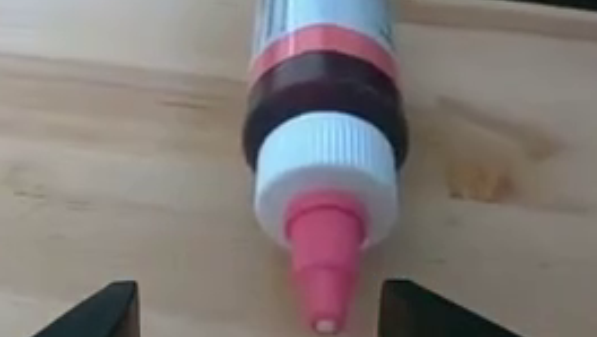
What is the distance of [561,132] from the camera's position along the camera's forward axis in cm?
20.1

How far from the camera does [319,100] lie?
5.71 inches

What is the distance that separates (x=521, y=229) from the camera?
0.560 feet

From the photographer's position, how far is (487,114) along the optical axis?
0.20m

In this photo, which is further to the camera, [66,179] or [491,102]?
[491,102]

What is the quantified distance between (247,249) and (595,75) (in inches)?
4.98

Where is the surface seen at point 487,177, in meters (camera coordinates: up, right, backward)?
(-0.002, 0.044, -0.182)

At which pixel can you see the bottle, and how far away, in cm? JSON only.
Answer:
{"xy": [317, 105], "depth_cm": 14.5}

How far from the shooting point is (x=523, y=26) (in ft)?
0.79

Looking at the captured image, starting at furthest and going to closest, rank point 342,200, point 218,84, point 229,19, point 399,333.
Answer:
point 229,19, point 218,84, point 342,200, point 399,333

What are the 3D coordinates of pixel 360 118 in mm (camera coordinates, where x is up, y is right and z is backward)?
(9, 11, -143)

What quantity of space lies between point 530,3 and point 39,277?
0.18 m

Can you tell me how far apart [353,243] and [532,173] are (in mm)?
73

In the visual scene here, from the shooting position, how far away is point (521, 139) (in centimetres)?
19.6

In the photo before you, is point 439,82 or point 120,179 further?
point 439,82

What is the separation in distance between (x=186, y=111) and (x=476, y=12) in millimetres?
107

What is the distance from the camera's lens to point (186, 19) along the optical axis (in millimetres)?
214

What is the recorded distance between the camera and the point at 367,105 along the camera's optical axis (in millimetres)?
144
